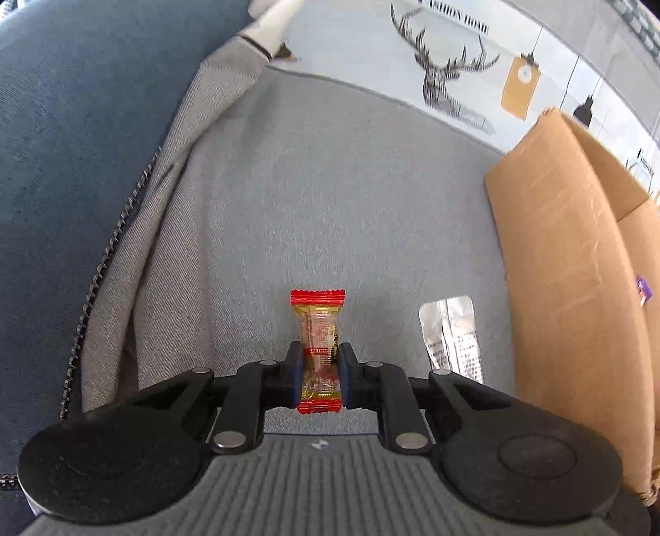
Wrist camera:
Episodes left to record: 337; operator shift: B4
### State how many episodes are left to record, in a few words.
337 episodes

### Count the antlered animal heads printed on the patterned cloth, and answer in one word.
One

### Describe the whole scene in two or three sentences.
A black gripper reaches over grey fabric, with a small red-ended wrapped candy between its fingers and a silvery-white packet with dark print lying to the right. An open cardboard box stands on the right, and dark blue-grey material with a braided trim runs along the left. At the top is a light patterned cloth with a deer's head and tags printed on it.

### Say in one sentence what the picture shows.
A black gripper is positioned around a small wrapped candy on grey fabric, near a silvery packet and a cardboard box.

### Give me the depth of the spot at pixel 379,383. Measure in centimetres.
9.5

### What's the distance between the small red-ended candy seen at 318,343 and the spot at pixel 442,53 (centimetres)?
47.3

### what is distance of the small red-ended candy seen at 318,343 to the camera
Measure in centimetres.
15.0

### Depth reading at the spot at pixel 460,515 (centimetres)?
3.8

